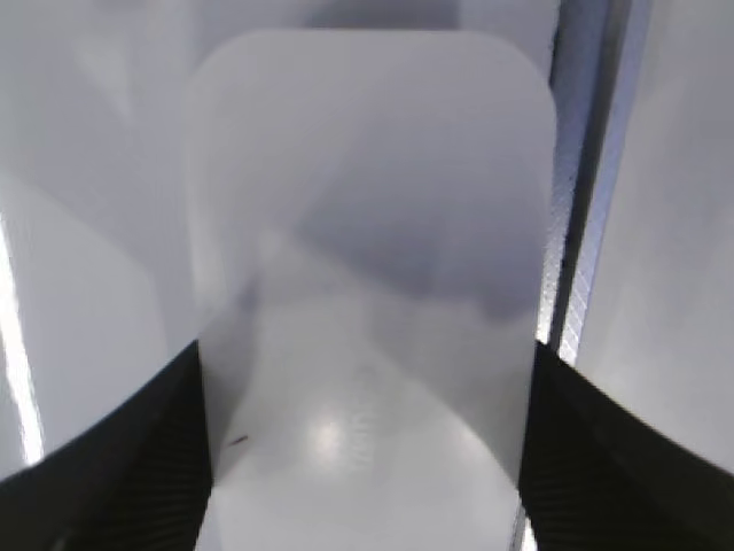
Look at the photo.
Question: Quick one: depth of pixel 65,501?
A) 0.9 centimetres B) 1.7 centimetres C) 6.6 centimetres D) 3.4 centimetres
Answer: C

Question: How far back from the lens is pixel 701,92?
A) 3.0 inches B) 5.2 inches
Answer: B

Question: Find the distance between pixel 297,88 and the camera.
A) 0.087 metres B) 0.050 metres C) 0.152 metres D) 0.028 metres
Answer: A

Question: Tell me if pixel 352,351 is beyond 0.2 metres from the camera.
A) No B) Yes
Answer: A

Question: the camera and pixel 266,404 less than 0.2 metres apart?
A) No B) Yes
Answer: B

